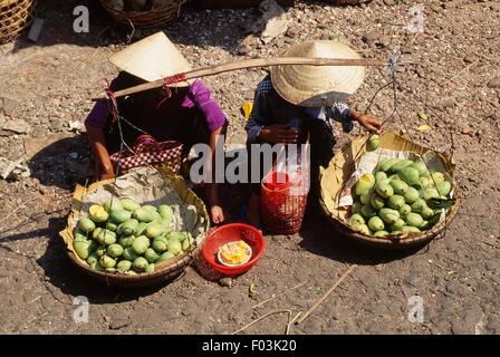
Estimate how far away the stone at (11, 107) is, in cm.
527.1
